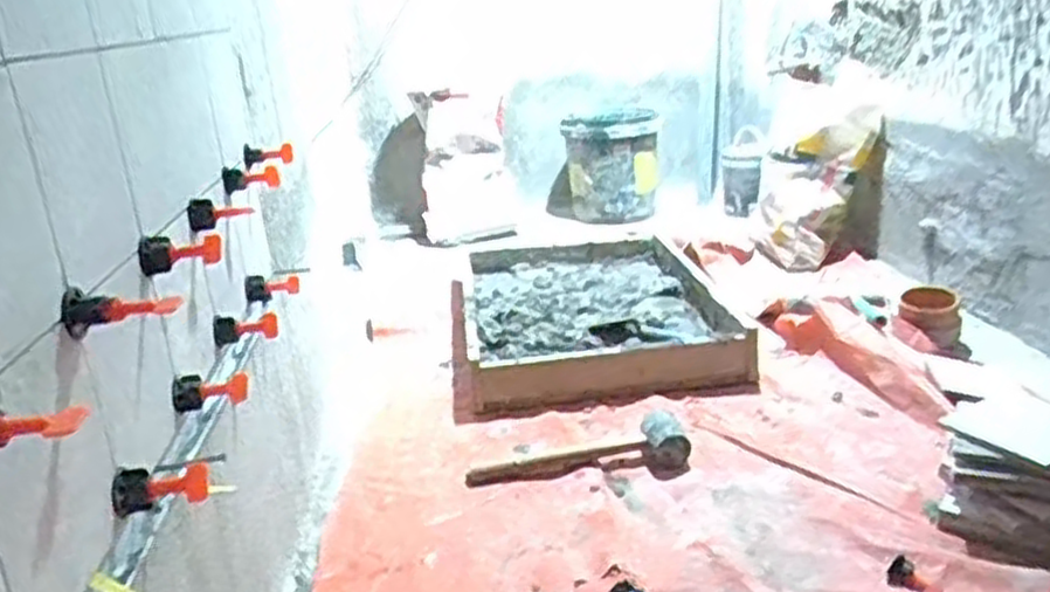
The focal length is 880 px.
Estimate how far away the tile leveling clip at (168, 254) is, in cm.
69.5
